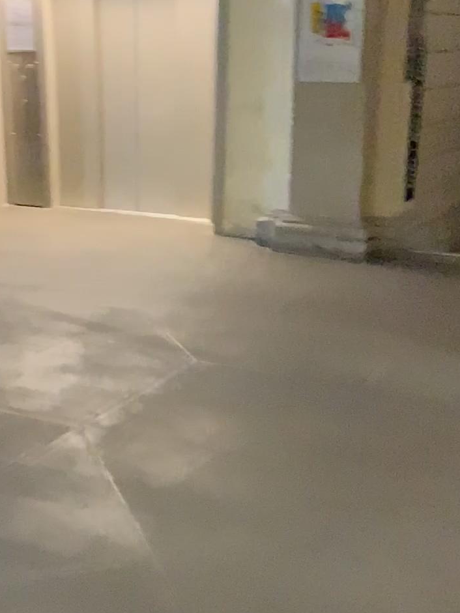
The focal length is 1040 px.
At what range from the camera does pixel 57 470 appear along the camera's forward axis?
368 cm

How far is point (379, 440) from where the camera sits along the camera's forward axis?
3999 mm

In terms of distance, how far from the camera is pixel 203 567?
3.03m

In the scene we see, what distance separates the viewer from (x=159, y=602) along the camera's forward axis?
9.30 feet

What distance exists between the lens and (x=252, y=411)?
427 centimetres

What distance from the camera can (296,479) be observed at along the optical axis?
3.64 metres
